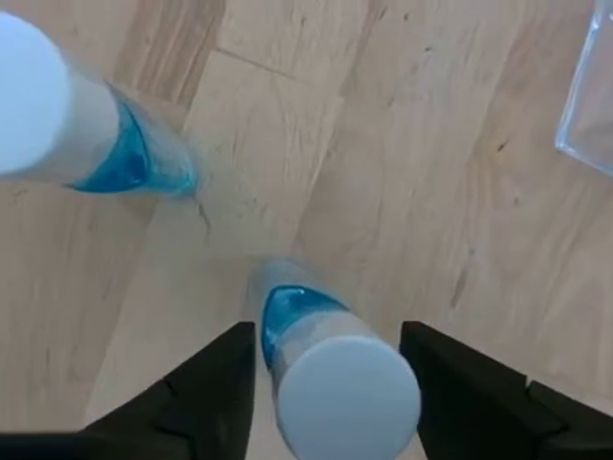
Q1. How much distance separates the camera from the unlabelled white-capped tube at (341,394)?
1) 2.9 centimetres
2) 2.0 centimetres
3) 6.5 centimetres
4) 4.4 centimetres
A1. 3

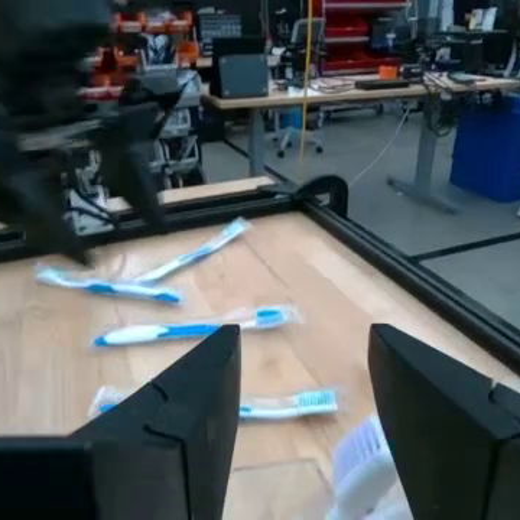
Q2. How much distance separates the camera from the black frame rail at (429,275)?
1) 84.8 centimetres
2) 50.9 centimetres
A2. 2

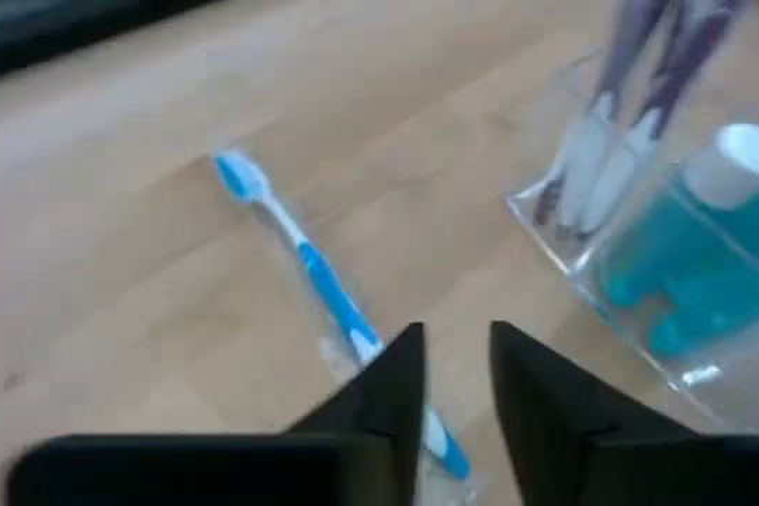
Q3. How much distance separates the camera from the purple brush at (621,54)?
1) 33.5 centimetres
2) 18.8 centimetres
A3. 2

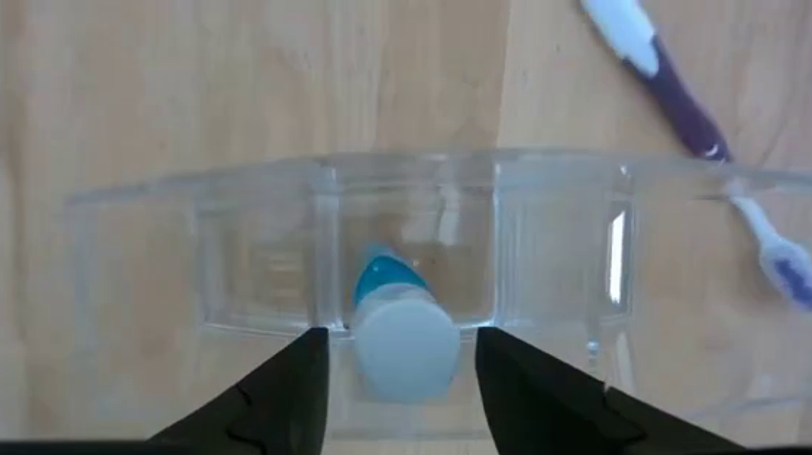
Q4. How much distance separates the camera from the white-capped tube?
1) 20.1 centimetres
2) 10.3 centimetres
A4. 2

